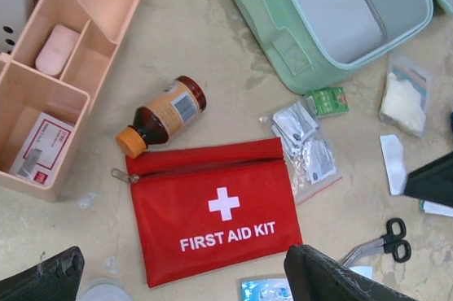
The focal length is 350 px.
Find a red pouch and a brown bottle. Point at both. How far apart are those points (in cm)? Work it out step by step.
Red pouch: at (213, 195), depth ≈ 38.4 cm
Brown bottle: at (162, 117), depth ≈ 34.3 cm
Offset across the image ≈ 9.1 cm
Depth offset = 38.4 - 34.3 = 4.1 cm
Straight-line distance = √(offset across the image² + depth offset²) = √(9.1² + 4.1²) = 10.0 cm
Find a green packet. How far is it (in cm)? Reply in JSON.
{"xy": [327, 103], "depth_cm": 45.4}
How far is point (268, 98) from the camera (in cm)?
44.5
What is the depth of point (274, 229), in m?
0.403
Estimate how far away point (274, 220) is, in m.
0.405
